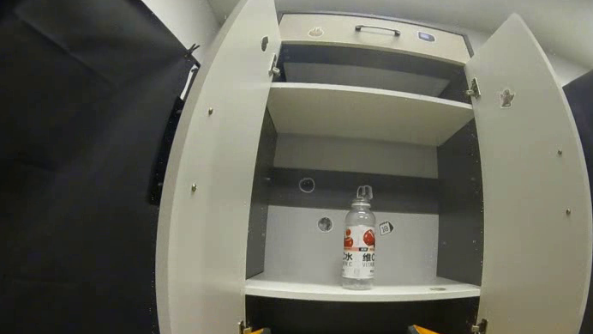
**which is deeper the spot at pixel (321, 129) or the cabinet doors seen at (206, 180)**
The spot at pixel (321, 129).

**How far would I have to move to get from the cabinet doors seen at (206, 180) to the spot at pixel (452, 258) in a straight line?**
0.58 m.

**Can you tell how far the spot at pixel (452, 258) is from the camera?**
0.54 m.

